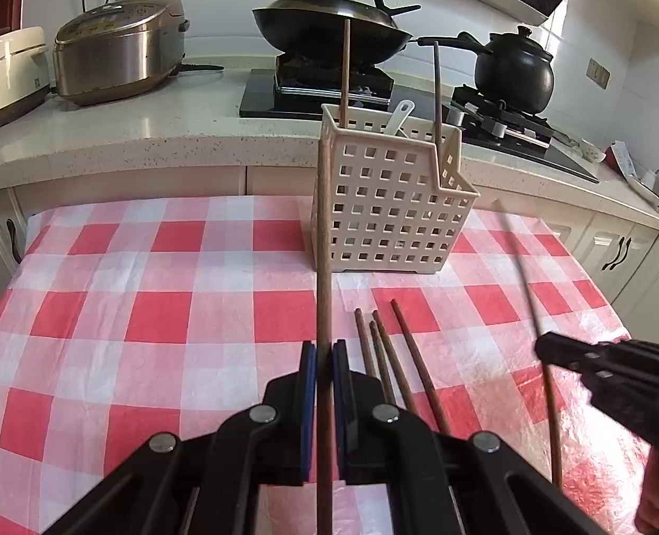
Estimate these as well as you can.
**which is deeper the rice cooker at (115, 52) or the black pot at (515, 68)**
The black pot

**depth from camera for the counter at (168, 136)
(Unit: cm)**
31.6 cm

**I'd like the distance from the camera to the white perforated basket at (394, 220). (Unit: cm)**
29.2 cm

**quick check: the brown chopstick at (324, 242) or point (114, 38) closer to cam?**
The brown chopstick at (324, 242)

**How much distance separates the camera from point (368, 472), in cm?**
6.3 cm

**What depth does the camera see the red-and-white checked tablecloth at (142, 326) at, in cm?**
24.2 cm

